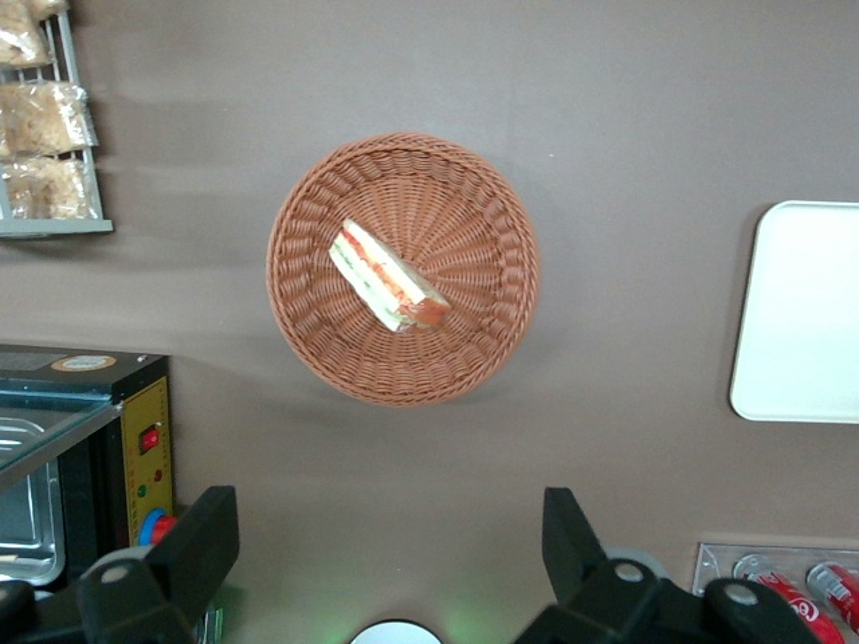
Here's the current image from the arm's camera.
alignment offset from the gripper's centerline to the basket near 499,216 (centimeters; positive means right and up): (8.7, 10.5)
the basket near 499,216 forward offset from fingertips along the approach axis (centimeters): 42.3
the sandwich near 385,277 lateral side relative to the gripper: left
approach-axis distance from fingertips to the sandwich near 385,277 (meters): 0.361
